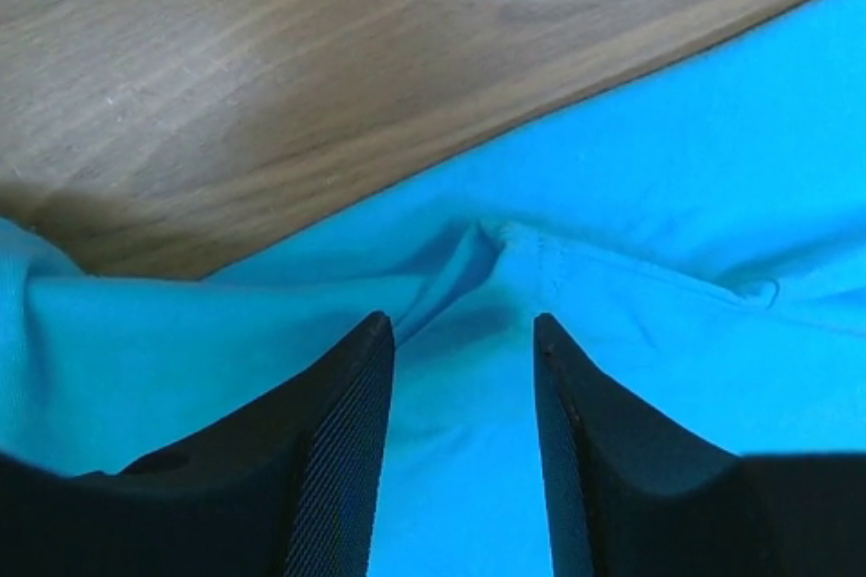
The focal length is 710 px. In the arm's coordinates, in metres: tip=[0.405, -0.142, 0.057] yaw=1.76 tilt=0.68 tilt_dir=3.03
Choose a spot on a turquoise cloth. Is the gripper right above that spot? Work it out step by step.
Turquoise cloth: at (800, 230)
Where the gripper would land: (434, 284)
Offset right in the picture ≈ 0.107 m
Offset up in the picture ≈ 0.008 m
Picture right, in the arm's axes = (cos(yaw), sin(yaw)) = (cos(1.76), sin(1.76)) = (-0.188, 0.982)
Picture up, in the arm's axes = (-sin(yaw), cos(yaw)) = (-0.982, -0.188)
Move = offset right * picture right + offset up * picture up = 0.107 * (-0.188, 0.982) + 0.008 * (-0.982, -0.188) = (-0.028, 0.104) m
Target = tip + move = (0.405, -0.142) + (-0.028, 0.104) = (0.377, -0.038) m
Distance to move = sqrt((-0.028)^2 + 0.104^2) = 0.108 m
Lined up (within 0.02 m)? 0.108 >= 0.02, so no
